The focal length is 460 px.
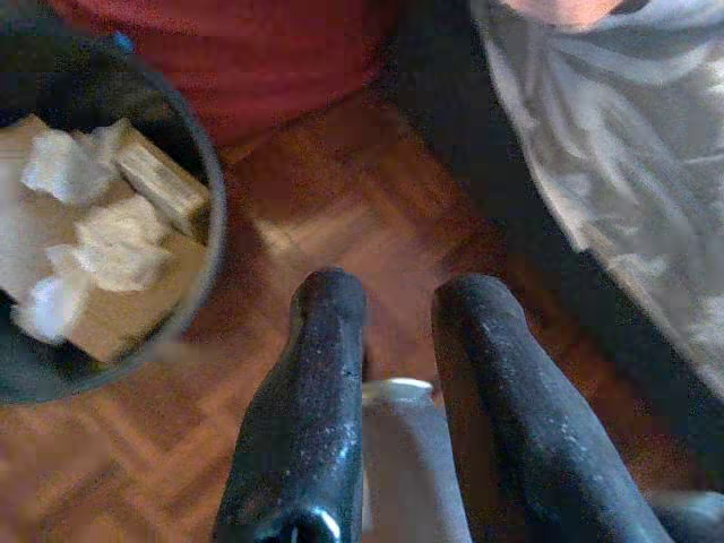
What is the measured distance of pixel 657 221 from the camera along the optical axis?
15.37 inches

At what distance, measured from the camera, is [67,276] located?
49.9cm

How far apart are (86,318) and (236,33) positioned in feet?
1.113

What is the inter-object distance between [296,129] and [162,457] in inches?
20.47

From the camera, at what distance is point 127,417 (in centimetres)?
64.7

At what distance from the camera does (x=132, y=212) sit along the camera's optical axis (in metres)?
0.513

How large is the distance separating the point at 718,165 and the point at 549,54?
0.484 ft

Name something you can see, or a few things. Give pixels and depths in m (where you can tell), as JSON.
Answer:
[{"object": "wooden floor", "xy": [338, 215], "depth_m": 0.695}, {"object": "dark bin", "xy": [197, 243]}]

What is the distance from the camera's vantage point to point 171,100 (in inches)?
17.25

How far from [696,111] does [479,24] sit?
0.595 ft

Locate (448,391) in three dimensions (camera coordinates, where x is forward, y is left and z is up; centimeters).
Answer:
(8.9, -1.7, -2.3)

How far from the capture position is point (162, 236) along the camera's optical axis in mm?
515

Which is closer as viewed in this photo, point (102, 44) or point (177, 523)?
point (102, 44)

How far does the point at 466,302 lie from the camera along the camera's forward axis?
8.6 cm

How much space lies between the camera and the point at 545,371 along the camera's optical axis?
6.5 centimetres

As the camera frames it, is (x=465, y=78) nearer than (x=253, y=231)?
Yes

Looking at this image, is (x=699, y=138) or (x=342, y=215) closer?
(x=699, y=138)

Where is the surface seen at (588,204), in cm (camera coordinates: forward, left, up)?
(43.8, -21.9, 6.6)
